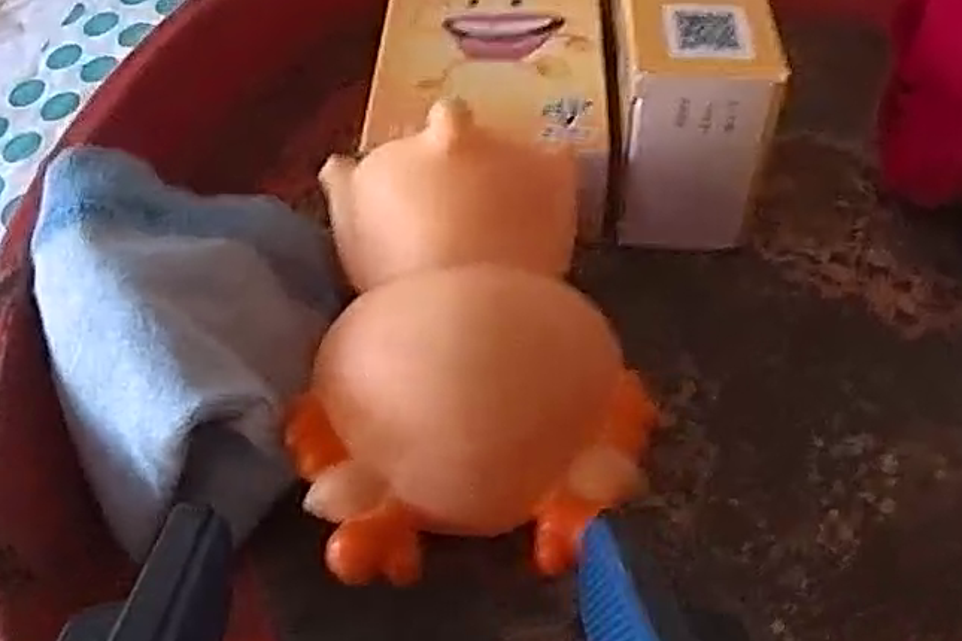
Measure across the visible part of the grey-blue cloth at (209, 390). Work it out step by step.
Physical span ≈ 6.6 cm
Opposite edges: (163, 182), (242, 534)
Span in pixels = √((242 - 163)² + (534 - 182)²) = 361 px
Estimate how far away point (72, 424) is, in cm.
15.2
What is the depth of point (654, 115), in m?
0.168
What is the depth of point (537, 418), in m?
0.137
